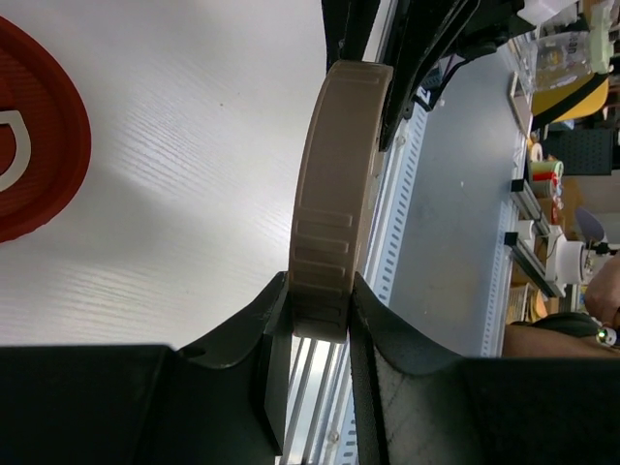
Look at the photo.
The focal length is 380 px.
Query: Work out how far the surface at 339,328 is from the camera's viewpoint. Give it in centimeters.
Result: 12.5 centimeters
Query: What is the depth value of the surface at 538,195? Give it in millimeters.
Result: 2328 millimeters
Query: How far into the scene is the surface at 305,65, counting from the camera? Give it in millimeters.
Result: 360 millimeters
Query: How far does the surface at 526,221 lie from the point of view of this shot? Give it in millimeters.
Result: 860 millimeters
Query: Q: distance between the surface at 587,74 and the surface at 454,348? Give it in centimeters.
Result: 72.8 centimeters
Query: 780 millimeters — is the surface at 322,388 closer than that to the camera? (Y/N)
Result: Y
